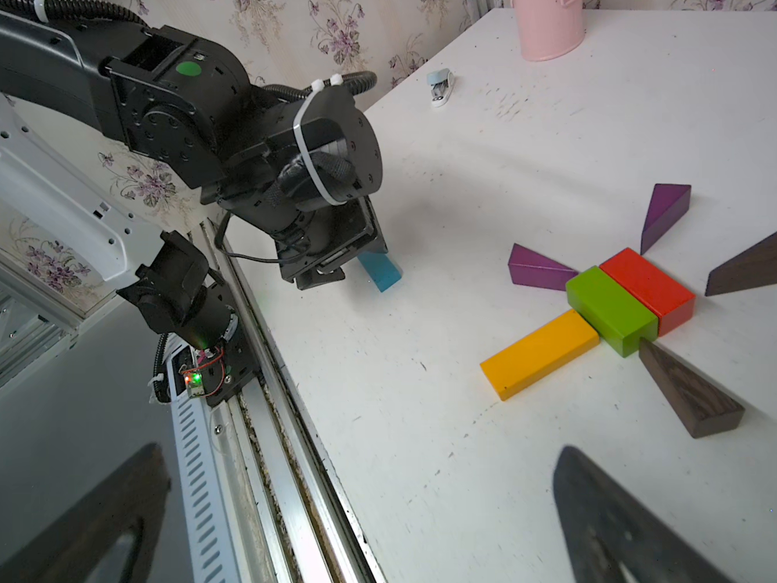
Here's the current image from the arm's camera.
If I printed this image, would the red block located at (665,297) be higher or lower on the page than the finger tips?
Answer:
The red block located at (665,297) is higher in the image.
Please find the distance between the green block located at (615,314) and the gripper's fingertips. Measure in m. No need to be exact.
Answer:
The green block located at (615,314) is 0.29 meters away.
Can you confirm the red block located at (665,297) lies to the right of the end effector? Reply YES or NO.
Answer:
YES
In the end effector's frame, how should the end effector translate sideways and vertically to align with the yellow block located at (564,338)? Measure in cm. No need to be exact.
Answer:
To line the gripper up with the yellow block located at (564,338) in its own frame, it should move 17 centimeters to the right and 12 centimeters down.
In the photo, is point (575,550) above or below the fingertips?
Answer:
In the photo, point (575,550) is below the fingertips.
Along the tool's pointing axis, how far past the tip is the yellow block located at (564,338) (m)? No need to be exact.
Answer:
0.19 meters from the fingertips.
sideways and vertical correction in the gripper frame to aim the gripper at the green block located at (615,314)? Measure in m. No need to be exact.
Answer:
The alignment correction needed for the green block located at (615,314) in gripper coordinates is 0.20 meters to the right and 0.09 meters down.
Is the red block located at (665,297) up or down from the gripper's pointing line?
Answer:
In gripper coordinates, the vertical direction toward the red block located at (665,297) is down.
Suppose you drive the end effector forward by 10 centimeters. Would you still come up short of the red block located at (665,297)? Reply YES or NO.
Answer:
YES
